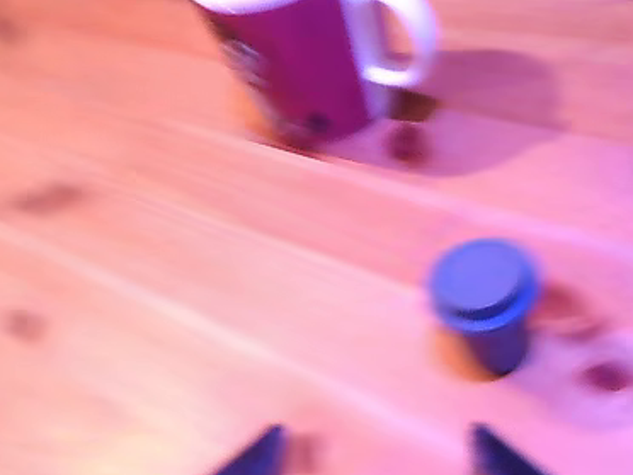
Prompt: Is it the spot at pixel column 565, row 295 or the capsule @ column 485, row 303 that's farther from the camera?
Response: the spot at pixel column 565, row 295

Prompt: Is it the spot at pixel column 336, row 96 or the spot at pixel column 421, row 273 that's farther from the camera?
Response: the spot at pixel column 336, row 96

Prompt: Is it the spot at pixel column 106, row 343 or the spot at pixel column 427, row 414 that's farther from the camera?
Response: the spot at pixel column 106, row 343

Prompt: Is it the spot at pixel column 189, row 228 or the spot at pixel column 182, row 354 that's farther from the camera?
Response: the spot at pixel column 189, row 228

Prompt: I'd like to know the distance between the spot at pixel column 336, row 96 and the spot at pixel column 189, row 228. In millimeters, please.
Response: 93 millimetres

